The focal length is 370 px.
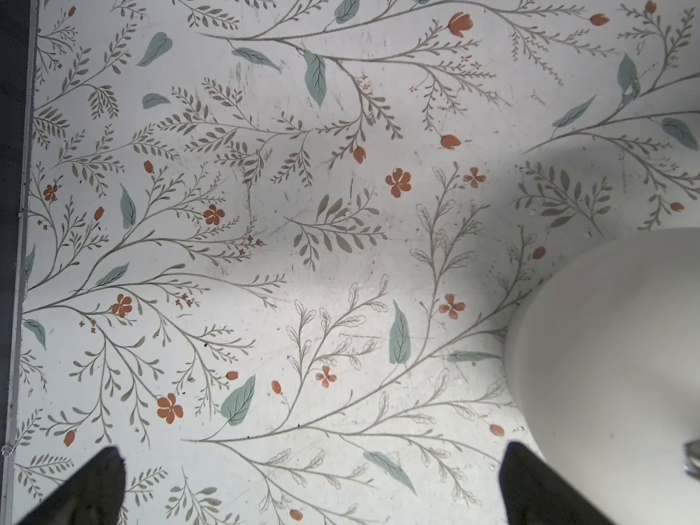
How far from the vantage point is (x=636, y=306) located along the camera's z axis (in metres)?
0.13

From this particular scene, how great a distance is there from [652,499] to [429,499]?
4.80 inches

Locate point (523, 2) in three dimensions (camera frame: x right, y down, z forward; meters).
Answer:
(0.108, -0.156, 0.250)

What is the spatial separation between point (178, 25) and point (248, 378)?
25.0 centimetres

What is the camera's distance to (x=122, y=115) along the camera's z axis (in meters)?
0.27

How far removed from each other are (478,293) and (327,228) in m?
0.10

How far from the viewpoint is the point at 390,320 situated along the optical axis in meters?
0.24

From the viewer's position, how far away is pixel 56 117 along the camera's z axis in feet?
0.89

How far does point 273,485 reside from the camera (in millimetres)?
234

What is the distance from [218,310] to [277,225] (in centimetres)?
6.7

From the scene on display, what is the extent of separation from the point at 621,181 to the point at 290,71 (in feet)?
0.71

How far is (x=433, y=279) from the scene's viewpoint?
0.784ft

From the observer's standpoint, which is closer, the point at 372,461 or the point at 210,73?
the point at 372,461

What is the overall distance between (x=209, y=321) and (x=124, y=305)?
67mm

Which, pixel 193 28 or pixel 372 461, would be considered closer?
pixel 372 461

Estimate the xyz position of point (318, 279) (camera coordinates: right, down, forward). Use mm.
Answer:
(-22, 10, 244)

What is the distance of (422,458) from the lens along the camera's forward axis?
0.755 ft

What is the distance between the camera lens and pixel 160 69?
0.875 feet

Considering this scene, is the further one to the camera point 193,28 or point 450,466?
point 193,28

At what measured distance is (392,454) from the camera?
231 millimetres

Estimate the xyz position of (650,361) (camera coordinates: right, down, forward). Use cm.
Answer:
(9.2, 2.9, 12.9)
